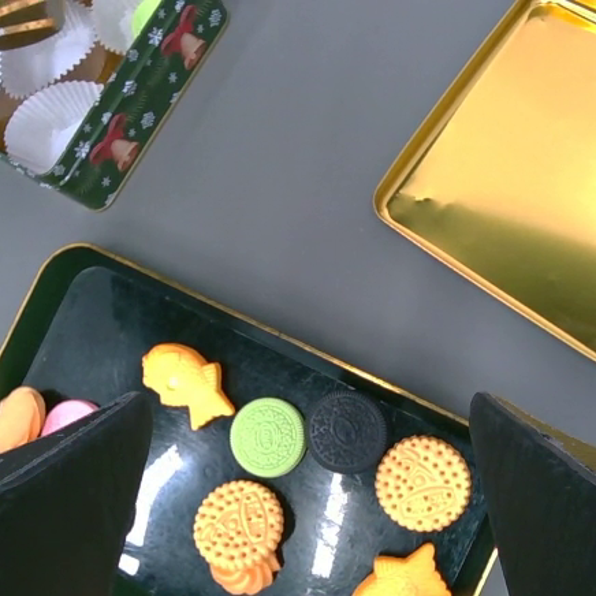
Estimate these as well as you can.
Which way the black disc at pixel (345, 427) moves to reach the orange fish at pixel (178, 372), left or right in the image: left.
The translation of the green disc at pixel (265, 427) that puts it where the orange fish at pixel (178, 372) is, in camera coordinates, is 5.2 cm to the left, 3.0 cm up and 0.9 cm forward.
